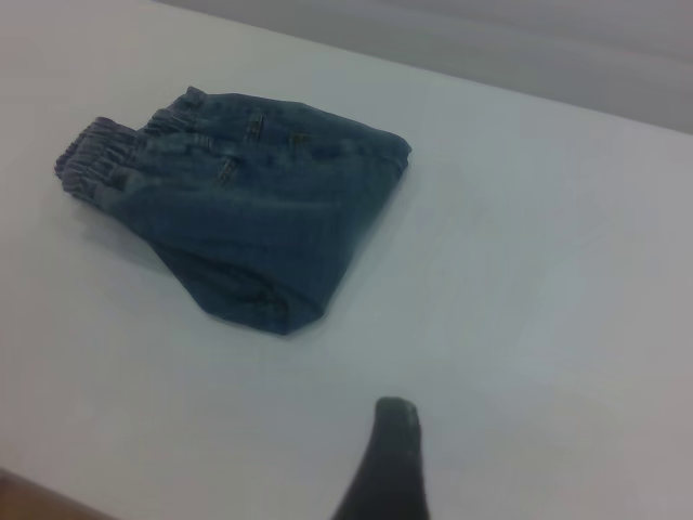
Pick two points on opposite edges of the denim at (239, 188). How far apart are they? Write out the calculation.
Real size ≈ 23.0 cm
Opposite edges: (139, 131), (353, 253)
Size in pixels = √((353 − 139)² + (253 − 131)²) = 246 px
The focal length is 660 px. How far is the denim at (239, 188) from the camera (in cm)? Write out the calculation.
Distance = focal length × real size / size in pixels = 660 × 23.0 / 246 = 61.7 cm
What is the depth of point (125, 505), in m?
0.444
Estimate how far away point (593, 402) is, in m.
0.500
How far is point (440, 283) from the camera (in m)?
0.571
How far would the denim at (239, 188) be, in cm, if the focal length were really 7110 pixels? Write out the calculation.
Distance = focal length × real size / size in pixels = 7110 × 23.0 / 246 = 664.8 cm
